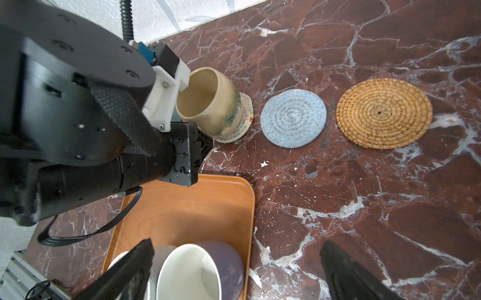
Can I get the width of the grey woven round coaster at (293,119), in millimeters?
107
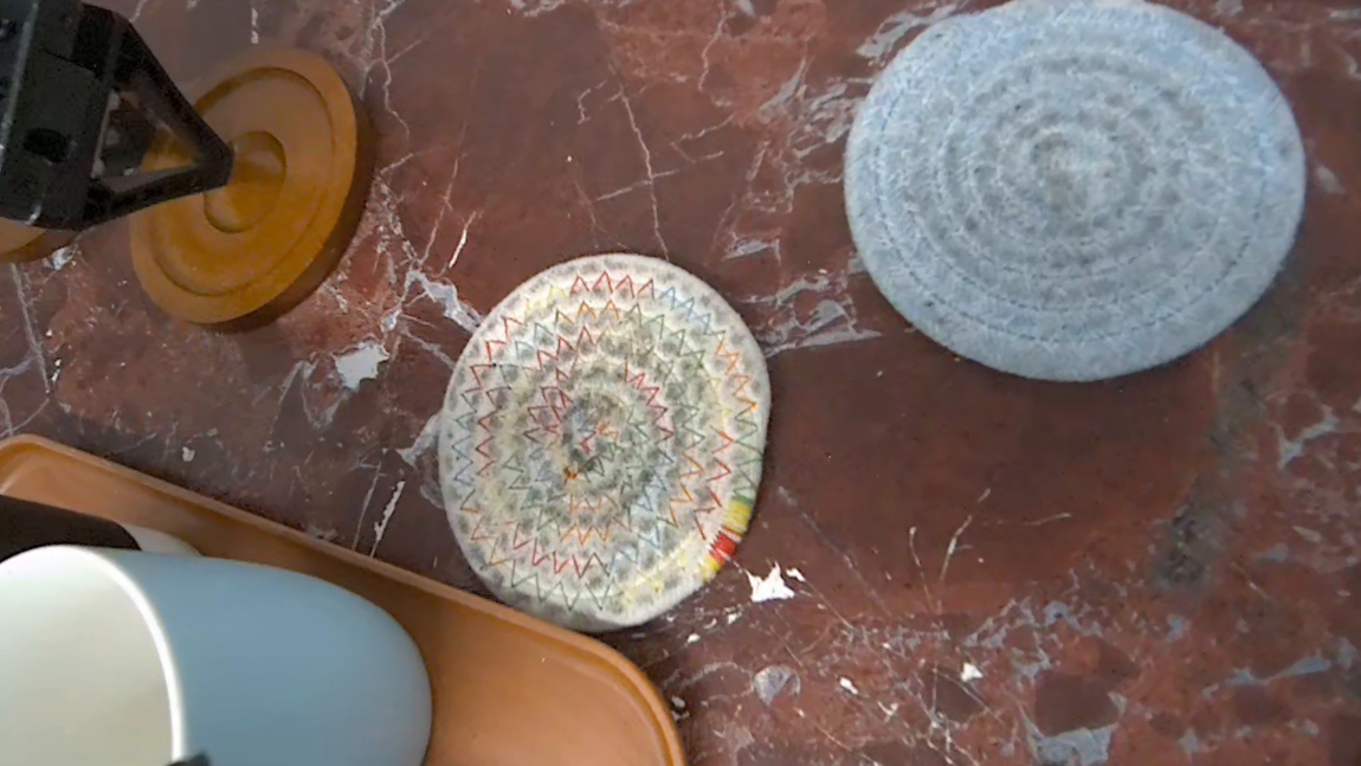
Can I get the width of the cream woven coaster at (606,441), in millimeters?
103
